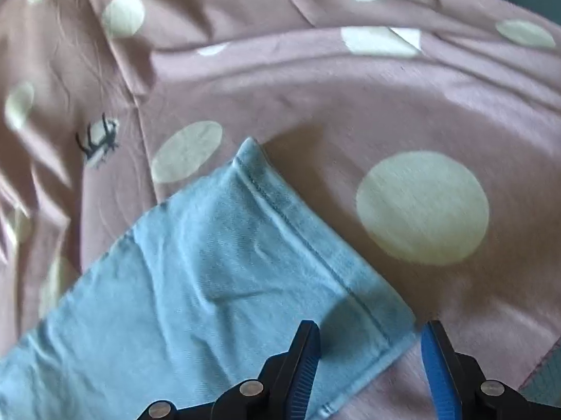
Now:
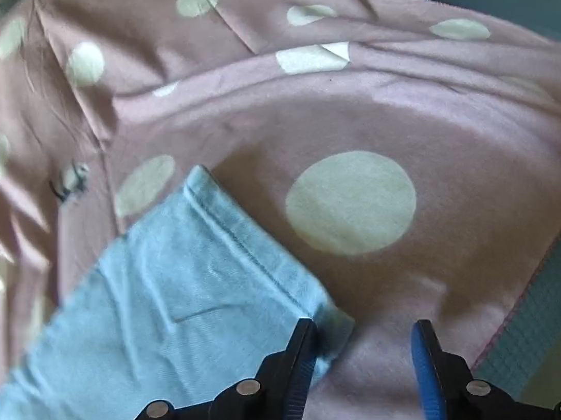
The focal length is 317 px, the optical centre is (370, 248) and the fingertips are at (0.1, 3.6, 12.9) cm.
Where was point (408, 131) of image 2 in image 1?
[482, 140]
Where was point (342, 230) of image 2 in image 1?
[415, 238]
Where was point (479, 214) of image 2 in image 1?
[544, 239]
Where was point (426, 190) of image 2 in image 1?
[498, 206]
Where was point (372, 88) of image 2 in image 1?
[445, 85]
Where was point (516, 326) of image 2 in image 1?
out of view
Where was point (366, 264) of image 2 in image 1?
[438, 276]
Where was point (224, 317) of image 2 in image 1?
[273, 302]
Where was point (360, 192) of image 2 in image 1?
[434, 198]
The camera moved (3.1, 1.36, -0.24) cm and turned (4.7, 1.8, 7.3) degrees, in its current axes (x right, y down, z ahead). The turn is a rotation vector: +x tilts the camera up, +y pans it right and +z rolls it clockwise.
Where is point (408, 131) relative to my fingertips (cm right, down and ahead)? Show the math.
Match in image 1: (482, 140)
Lens distortion: too large to triangulate
Estimated depth ≈ 18.7 cm
Right of the camera ≈ 2.4 cm
Down from the camera ≈ -7.3 cm
Offset = (right, down, depth) - fingertips = (2.4, -7.3, 18.7) - (0.1, 3.6, 12.9) = (2.3, -10.9, 5.8) cm
Between the fingers? no
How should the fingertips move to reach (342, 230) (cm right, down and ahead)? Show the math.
Match in image 1: (415, 238)
Lens distortion: small
Corrected for the turn = (415, 238) rotated by (-4.7, -1.8, -7.3) degrees = (405, 259)
Parallax in x = 405 - 342 = 63 px
Pixels from centre = 405 - 370 = 35 px
Depth = (focal length * move right - pixels from centre * move ahead) / parallax = (317 * 3.1 - 35 * (-0.24)) / 63 = (982.7 - (-8.4)) / 63 = 991.1 / 63 = 15.7 cm
Right of the camera = (x - centre x) * depth / focal length = (342 - 370) * 15.7 / 317 = -1.4 cm
Down from the camera = (y - centre y) * depth / focal length = (230 - 248) * 15.7 / 317 = -0.9 cm
Offset = (right, down, depth) - fingertips = (-1.4, -0.9, 15.7) - (0.1, 3.6, 12.9) = (-1.5, -4.5, 2.8) cm
Between the fingers? no
